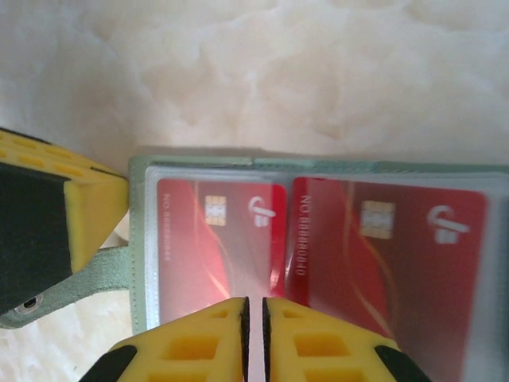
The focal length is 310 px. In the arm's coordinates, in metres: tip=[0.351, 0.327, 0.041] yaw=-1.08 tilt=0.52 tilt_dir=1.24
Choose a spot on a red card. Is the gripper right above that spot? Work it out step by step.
Red card: at (221, 230)
Going straight down, the gripper lands at: (270, 296)
Offset right in the image ≈ -0.021 m
Offset up in the image ≈ 0.020 m
Image right, in the arm's axes = (cos(yaw), sin(yaw)) = (cos(-1.08), sin(-1.08)) = (0.471, -0.882)
Image up, in the arm's axes = (-sin(yaw), cos(yaw)) = (0.882, 0.471)
Move = offset right · image right + offset up · image up = -0.021 · (0.471, -0.882) + 0.020 · (0.882, 0.471) = (0.008, 0.028) m
Goal = tip + move = (0.351, 0.327) + (0.008, 0.028) = (0.359, 0.355) m
Length of the move = √(0.008² + 0.028²) = 0.029 m
Lined up (within 0.02 m)? 0.029 ≥ 0.02, so no
